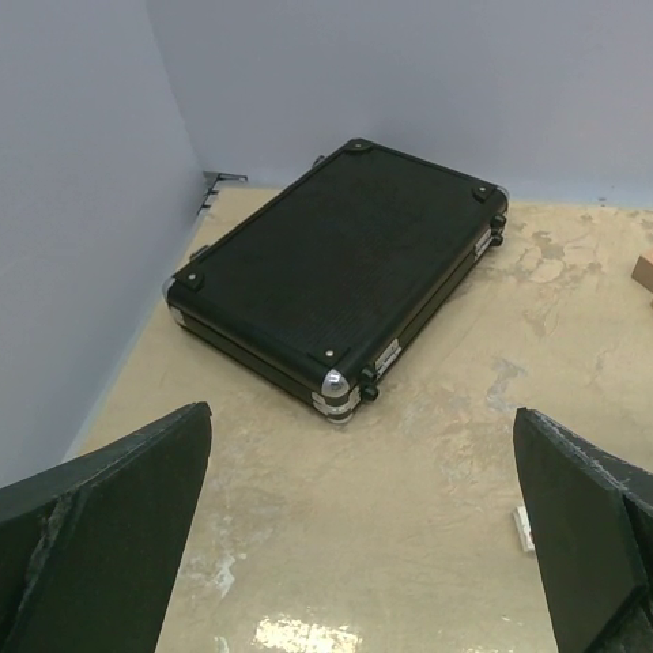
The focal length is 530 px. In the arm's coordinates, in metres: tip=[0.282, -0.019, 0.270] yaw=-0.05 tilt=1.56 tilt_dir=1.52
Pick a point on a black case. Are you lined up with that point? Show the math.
Black case: pixel (320, 289)
Going straight down, the gripper lands at: (394, 629)
Error right in the picture ≈ -0.059 m
Error up in the picture ≈ 0.248 m
Picture right, in the arm's axes = (cos(yaw), sin(yaw)) = (cos(-0.05), sin(-0.05)) = (0.999, -0.050)
Picture up, in the arm's axes = (-sin(yaw), cos(yaw)) = (0.050, 0.999)
Move = error right × picture right + error up × picture up = -0.059 × (0.999, -0.050) + 0.248 × (0.050, 0.999) = (-0.047, 0.251) m
Goal = tip + move = (0.282, -0.019) + (-0.047, 0.251) = (0.235, 0.232) m
Length of the move = √((-0.047)² + 0.251²) = 0.255 m
Lined up (within 0.02 m)? 0.255 ≥ 0.02, so no
